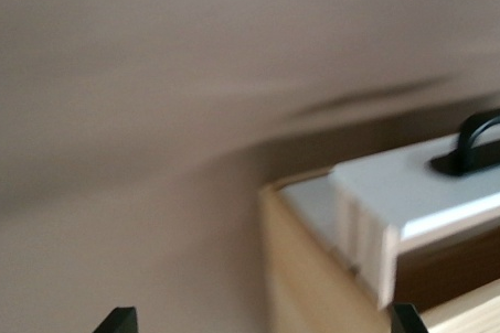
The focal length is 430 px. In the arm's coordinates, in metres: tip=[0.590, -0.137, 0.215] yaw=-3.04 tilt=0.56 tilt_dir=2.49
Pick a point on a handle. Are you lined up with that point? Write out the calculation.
Handle: pixel (482, 121)
Spot straight below the gripper: (165, 120)
Offset right in the image ≈ 0.178 m
Offset up in the image ≈ 0.020 m
Image right, in the arm's axes = (cos(yaw), sin(yaw)) = (cos(-3.04), sin(-3.04)) = (-0.995, -0.101)
Image up, in the arm's axes = (-sin(yaw), cos(yaw)) = (0.101, -0.995)
Move = offset right * image right + offset up * image up = 0.178 * (-0.995, -0.101) + 0.020 * (0.101, -0.995) = (-0.175, -0.038) m
Target = tip + move = (0.590, -0.137) + (-0.175, -0.038) = (0.415, -0.175) m
Distance to move = sqrt((-0.175)^2 + (-0.038)^2) = 0.179 m
Lined up (within 0.02 m)? 0.179 >= 0.02, so no
